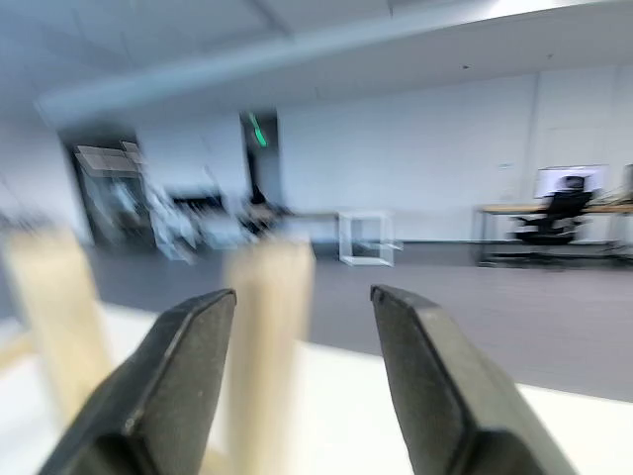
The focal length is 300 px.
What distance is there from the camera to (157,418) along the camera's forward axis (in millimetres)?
56

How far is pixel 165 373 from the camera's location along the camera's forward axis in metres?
0.06

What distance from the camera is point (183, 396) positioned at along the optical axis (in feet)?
0.21

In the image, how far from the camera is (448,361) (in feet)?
0.20

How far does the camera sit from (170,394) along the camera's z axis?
0.197 feet

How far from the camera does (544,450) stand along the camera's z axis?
4.8cm

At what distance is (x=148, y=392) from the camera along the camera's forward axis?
5.5 cm

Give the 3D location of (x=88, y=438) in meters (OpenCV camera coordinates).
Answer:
(-0.036, 0.029, 0.048)

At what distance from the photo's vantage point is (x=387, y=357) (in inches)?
3.44

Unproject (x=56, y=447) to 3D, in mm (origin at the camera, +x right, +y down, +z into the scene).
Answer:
(-42, 31, 48)

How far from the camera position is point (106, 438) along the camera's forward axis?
0.158 feet

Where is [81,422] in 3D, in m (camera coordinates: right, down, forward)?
(-0.040, 0.028, 0.051)
